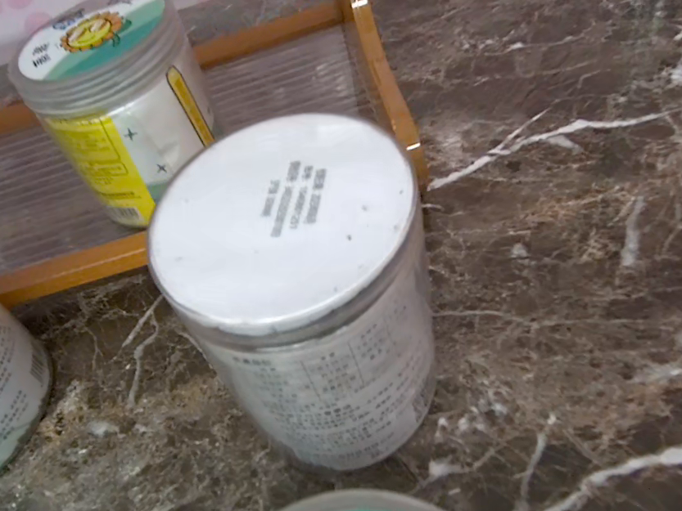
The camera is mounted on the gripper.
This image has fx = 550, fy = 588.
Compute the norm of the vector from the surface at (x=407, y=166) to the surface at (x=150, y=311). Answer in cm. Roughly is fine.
About 18 centimeters.
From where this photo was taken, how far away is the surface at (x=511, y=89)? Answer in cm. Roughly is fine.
About 34 centimeters.
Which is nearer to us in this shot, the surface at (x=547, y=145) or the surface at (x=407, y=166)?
The surface at (x=407, y=166).
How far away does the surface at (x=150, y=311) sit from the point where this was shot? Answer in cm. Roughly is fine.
About 29 centimeters.
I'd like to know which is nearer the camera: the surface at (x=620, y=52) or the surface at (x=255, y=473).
The surface at (x=255, y=473).
